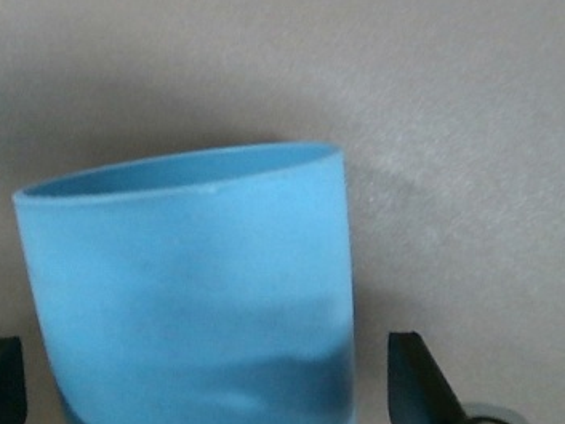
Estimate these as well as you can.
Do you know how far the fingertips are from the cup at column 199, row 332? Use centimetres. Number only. 4.6
